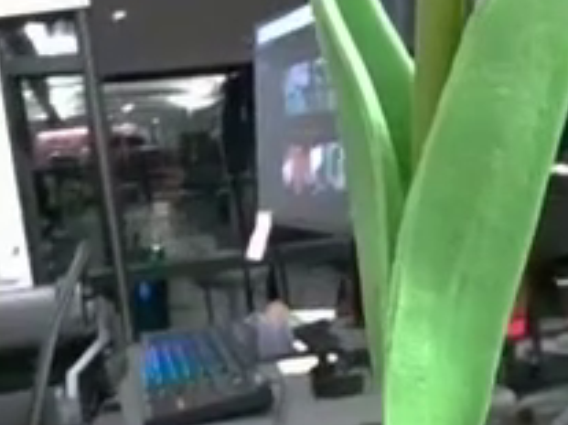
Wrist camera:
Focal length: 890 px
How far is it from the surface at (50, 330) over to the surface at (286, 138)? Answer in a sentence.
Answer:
Taking depth into account, the surface at (50, 330) and the surface at (286, 138) are 0.89 metres apart.
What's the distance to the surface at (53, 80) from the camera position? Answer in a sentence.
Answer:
In camera coordinates, the surface at (53, 80) has a depth of 3.49 metres.
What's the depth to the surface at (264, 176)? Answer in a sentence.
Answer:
The distance between the lens and the surface at (264, 176) is 1.43 metres.
